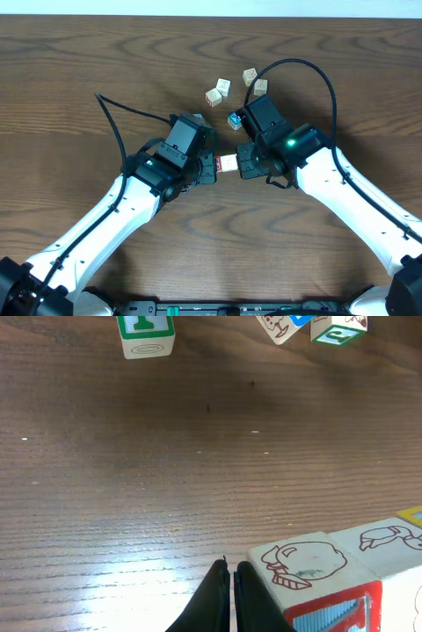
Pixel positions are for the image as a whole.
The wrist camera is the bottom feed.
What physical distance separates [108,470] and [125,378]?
0.061 meters

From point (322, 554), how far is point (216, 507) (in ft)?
0.402

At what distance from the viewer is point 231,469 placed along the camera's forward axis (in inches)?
8.07

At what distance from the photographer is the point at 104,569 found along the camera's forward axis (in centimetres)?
18.9

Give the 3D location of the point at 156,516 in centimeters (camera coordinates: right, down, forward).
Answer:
(-3.6, 2.9, 19.5)

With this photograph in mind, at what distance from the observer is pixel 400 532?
90 millimetres

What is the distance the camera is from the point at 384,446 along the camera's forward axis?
23.4cm

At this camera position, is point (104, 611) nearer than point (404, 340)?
Yes

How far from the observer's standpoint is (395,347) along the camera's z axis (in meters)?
0.234

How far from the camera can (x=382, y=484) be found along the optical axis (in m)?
0.235

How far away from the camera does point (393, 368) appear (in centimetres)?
23.4

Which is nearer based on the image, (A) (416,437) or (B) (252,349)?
(B) (252,349)

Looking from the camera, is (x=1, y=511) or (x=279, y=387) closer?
(x=1, y=511)

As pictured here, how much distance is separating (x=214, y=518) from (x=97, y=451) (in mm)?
89

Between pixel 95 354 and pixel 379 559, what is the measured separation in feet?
0.616

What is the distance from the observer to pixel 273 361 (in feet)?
0.685

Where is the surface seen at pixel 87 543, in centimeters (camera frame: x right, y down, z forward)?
(-7.8, 4.4, 18.6)
